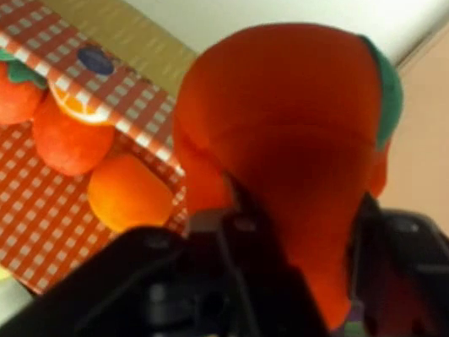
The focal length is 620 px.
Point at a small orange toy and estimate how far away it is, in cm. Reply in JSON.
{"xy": [129, 197], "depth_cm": 38.7}
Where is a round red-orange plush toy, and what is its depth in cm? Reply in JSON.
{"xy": [2, 102], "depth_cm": 37.5}
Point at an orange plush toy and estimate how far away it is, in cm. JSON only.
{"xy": [287, 115], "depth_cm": 13.9}
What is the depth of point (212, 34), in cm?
34.4
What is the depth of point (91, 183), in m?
0.404
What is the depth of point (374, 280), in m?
0.123
